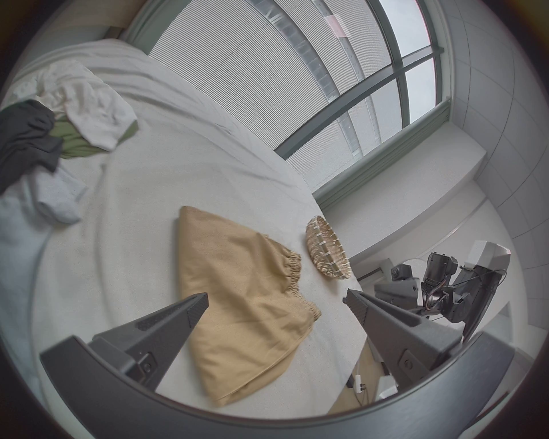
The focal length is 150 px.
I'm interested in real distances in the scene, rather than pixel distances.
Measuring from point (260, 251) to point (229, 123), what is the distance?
0.710 meters

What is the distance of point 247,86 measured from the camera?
2.743 ft

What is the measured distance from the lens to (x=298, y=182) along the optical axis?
3.699ft

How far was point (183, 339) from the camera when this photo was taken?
55 millimetres

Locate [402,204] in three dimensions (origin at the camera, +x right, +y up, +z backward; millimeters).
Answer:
(1579, 189, -1467)

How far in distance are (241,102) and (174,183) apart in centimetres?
106.4

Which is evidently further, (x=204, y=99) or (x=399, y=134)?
(x=399, y=134)

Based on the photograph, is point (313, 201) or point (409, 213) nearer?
point (313, 201)

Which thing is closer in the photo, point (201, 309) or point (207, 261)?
point (201, 309)

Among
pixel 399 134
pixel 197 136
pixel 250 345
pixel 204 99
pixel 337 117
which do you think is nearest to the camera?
pixel 250 345

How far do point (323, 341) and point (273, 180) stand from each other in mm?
620

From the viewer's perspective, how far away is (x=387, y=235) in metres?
1.525

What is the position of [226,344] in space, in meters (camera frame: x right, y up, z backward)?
(-0.051, -0.136, -0.127)

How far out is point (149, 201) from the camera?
181mm

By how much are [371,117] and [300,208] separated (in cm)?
138.8

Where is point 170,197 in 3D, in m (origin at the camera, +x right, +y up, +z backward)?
(-0.173, 0.036, -0.216)

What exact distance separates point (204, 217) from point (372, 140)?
196.0cm

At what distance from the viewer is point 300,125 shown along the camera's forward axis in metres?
1.229

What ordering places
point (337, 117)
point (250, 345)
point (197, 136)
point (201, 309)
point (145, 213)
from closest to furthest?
point (201, 309), point (250, 345), point (145, 213), point (197, 136), point (337, 117)

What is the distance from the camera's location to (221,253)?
0.192 metres

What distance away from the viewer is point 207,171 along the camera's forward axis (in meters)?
0.325

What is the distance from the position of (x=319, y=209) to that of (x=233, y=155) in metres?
0.942

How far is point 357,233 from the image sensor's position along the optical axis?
172.0 cm
